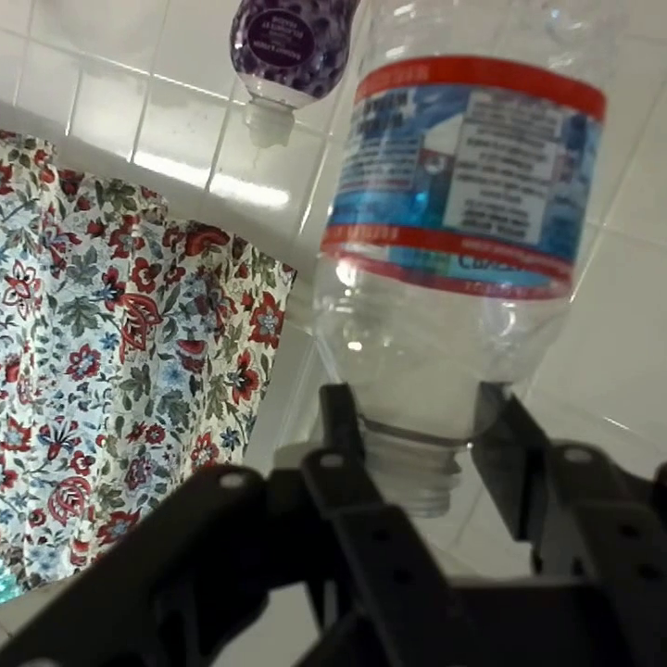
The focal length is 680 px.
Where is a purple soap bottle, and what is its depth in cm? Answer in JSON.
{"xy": [292, 33], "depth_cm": 36.5}
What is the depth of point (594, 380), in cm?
42.5
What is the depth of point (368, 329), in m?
0.149
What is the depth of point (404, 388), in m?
0.149
